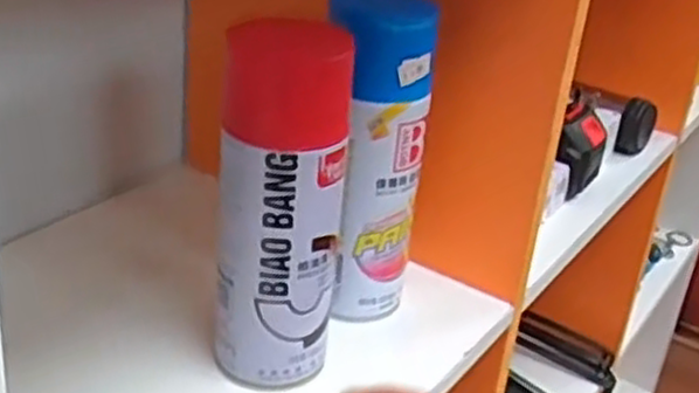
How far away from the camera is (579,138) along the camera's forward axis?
2.356ft

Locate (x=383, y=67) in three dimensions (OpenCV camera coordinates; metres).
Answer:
(0.019, -0.071, 0.481)

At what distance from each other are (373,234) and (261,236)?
10.3 centimetres

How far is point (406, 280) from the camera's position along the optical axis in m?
0.596

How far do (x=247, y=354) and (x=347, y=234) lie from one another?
94 mm

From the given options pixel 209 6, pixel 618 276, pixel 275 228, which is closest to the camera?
pixel 275 228

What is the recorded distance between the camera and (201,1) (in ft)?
2.160

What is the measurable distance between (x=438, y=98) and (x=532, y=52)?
83 mm

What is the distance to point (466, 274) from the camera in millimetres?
607

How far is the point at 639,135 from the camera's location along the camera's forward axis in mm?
828

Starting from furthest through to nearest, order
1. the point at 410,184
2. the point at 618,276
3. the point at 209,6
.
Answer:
1. the point at 618,276
2. the point at 209,6
3. the point at 410,184

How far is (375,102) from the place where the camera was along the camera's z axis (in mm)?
488

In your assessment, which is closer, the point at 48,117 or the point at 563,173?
the point at 48,117

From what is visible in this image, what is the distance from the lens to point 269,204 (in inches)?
17.25

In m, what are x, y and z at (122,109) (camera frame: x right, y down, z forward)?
(-0.173, -0.066, 0.672)

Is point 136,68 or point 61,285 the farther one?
point 136,68

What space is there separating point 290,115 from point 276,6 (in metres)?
0.231

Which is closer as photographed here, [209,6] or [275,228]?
[275,228]

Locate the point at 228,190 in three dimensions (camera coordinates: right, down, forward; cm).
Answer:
(-6.2, -0.3, 45.1)

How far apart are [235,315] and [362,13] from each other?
0.580 ft

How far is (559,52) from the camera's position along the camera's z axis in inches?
20.28

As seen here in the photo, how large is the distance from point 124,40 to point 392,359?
0.305m

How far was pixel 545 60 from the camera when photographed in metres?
0.522
